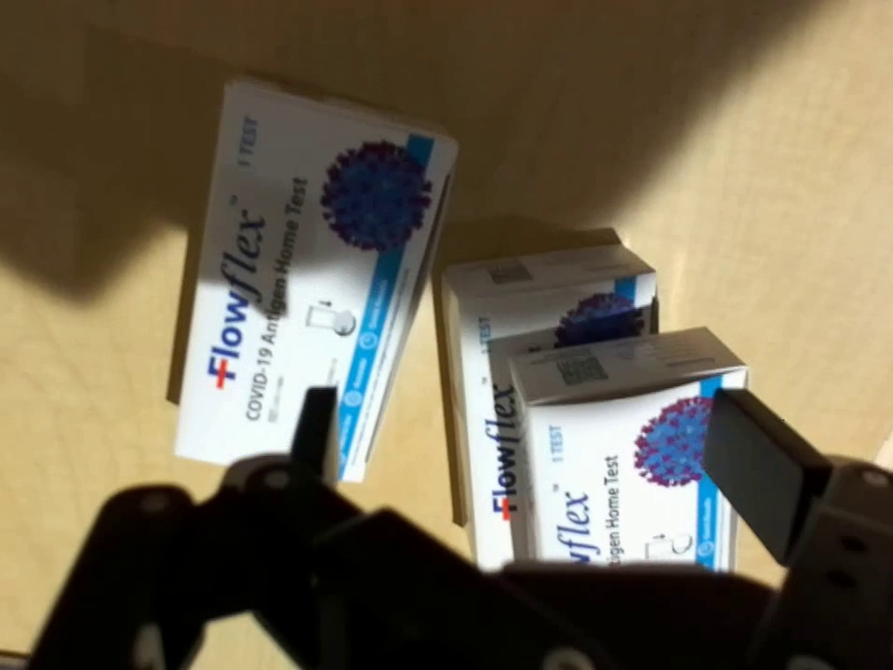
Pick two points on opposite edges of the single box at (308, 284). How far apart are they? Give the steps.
Real span ~ 6.8 cm
Opposite edges: (196, 265), (419, 304)
Span in pixels = sqrt((419 - 196)**2 + (304 - 265)**2) = 226 px
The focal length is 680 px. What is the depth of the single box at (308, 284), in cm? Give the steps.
Depth = focal length * real span / span in pixels = 680 * 6.8 / 226 = 20.5 cm
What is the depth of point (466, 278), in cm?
22.8
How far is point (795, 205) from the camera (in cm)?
24.3
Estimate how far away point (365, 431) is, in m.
0.23
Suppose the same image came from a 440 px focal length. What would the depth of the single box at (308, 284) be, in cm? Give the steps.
Depth = focal length * real span / span in pixels = 440 * 6.8 / 226 = 13.2 cm
